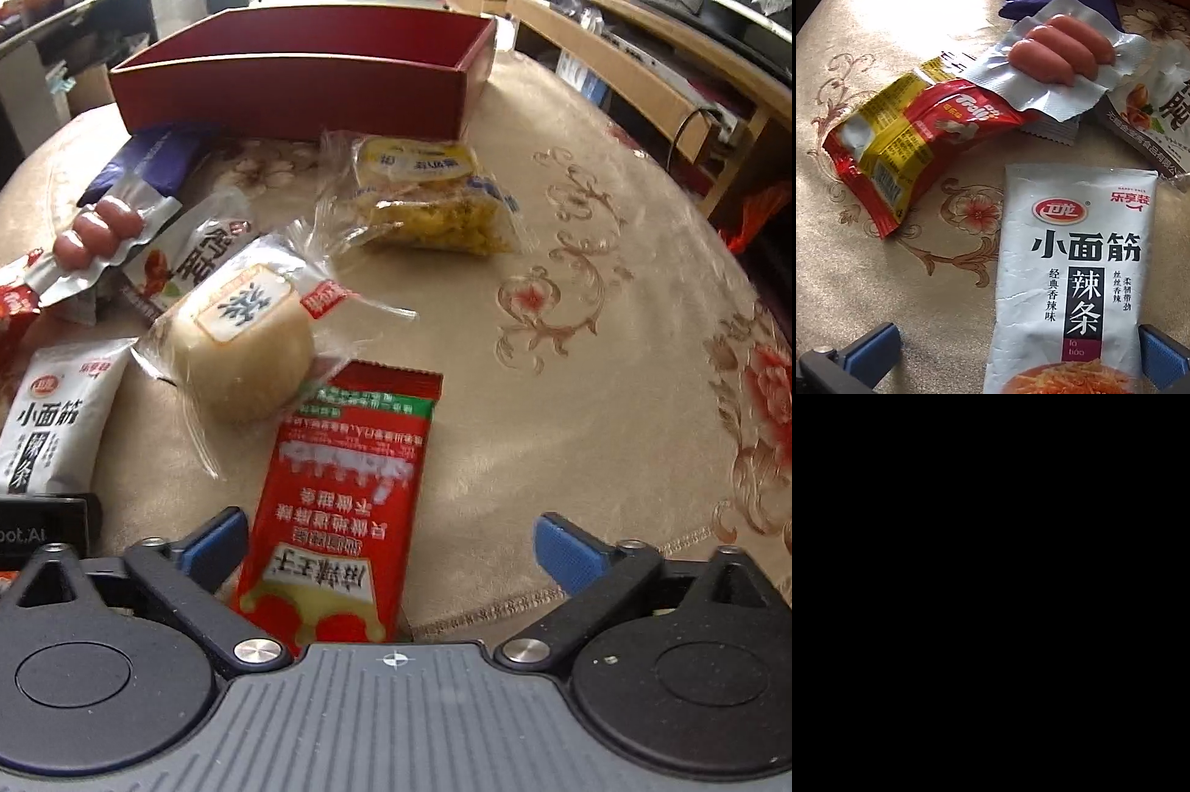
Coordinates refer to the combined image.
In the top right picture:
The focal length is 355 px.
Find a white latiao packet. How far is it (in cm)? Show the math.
Location: (1072, 276)
Edges: (996, 290), (1139, 305)
Size in pixels = sqrt((1139 - 996)^2 + (305 - 290)^2) = 144 px
Actual size: about 5.6 cm
Depth = focal length * actual size / size in pixels = 355 * 5.6 / 144 = 13.8 cm
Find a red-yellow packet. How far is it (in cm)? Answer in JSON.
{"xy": [914, 137], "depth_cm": 14.7}
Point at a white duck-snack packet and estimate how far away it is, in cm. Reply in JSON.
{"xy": [1175, 110], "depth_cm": 17.0}
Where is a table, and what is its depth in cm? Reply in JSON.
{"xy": [819, 275], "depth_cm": 15.1}
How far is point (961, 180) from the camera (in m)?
0.167
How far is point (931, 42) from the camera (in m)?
0.199
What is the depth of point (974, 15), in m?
0.208
